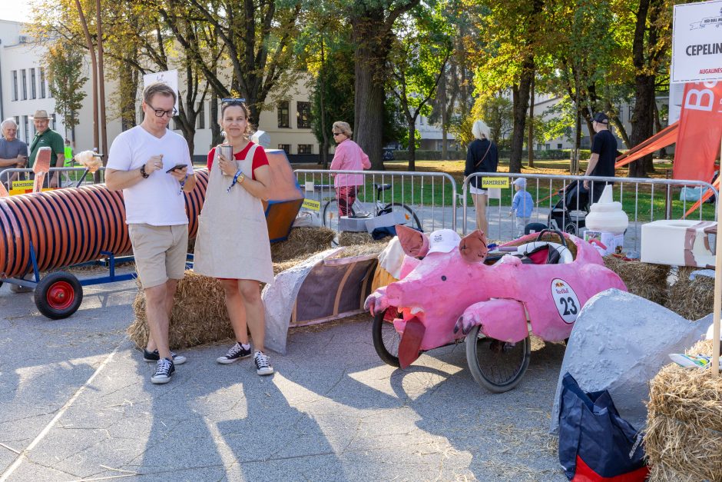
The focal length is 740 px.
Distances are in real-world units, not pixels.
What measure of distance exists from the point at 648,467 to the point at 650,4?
26.3 meters

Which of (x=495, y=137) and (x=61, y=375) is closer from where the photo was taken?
(x=61, y=375)

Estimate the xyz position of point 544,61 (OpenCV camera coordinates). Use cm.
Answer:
(807, -785, 3262)

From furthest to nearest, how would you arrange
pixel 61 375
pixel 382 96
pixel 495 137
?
pixel 495 137, pixel 382 96, pixel 61 375

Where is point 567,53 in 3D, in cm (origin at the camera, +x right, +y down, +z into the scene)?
(658, -598, 2373)

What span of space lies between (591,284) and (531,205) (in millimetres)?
4186

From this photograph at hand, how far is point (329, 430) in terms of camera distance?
423 cm

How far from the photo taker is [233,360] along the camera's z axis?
552 centimetres

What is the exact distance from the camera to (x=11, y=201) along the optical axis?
297 inches

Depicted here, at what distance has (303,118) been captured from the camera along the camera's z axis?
5694cm

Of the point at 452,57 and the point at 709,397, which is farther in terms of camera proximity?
the point at 452,57

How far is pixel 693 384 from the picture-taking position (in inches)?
119

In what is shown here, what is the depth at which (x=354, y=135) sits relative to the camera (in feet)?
86.1

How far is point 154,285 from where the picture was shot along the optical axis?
16.7 ft

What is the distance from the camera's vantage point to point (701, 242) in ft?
18.2

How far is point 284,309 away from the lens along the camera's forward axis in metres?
5.77

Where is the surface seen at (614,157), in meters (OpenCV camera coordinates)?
(3.37, -1.11, 9.90)

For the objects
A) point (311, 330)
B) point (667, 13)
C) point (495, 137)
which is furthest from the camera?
point (495, 137)

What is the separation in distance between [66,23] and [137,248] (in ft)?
87.3

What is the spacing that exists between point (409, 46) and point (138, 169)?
1063 inches

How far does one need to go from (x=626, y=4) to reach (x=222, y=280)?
24.6m

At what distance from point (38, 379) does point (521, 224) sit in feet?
21.3

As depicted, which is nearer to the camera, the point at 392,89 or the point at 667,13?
the point at 667,13
